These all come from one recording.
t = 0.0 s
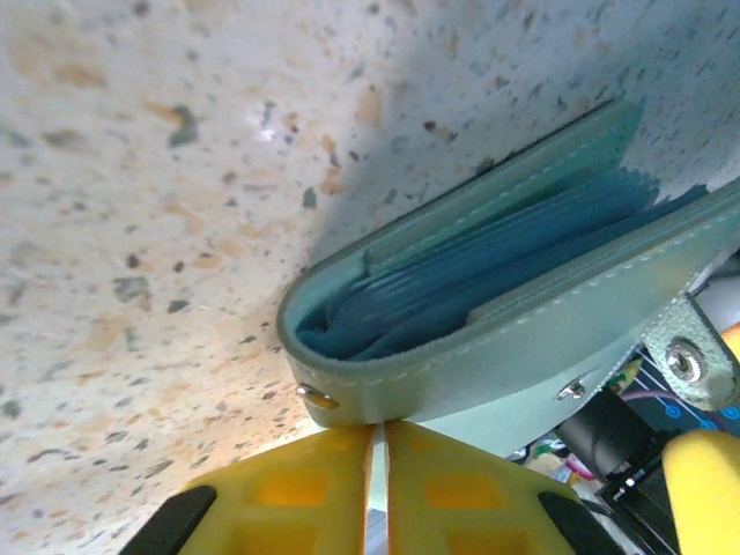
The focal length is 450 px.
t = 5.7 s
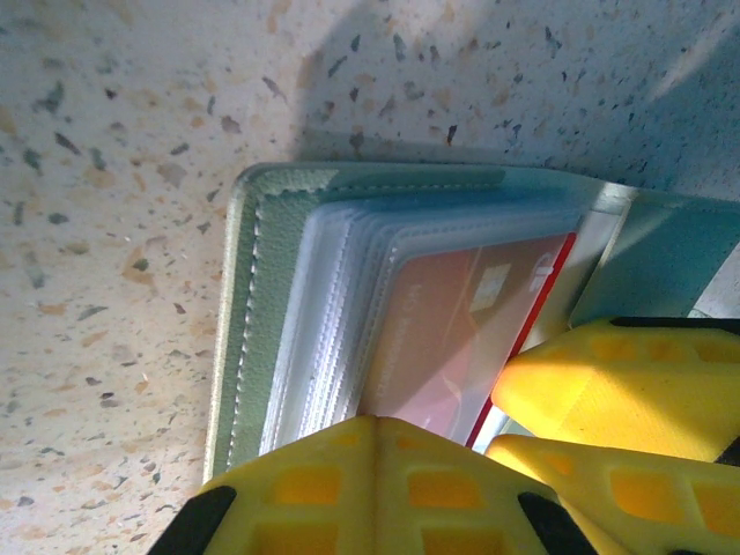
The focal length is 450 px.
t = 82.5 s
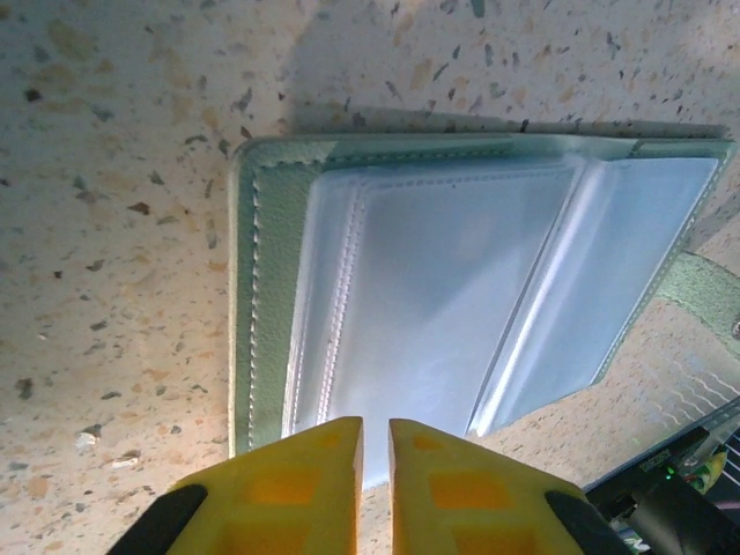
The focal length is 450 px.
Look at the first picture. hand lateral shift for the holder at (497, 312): Right by 0.016 m
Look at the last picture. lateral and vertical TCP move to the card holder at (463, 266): Right by 0.019 m; up by 0.030 m
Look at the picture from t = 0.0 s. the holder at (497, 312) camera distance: 0.061 m
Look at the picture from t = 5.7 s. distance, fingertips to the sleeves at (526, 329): 0.050 m
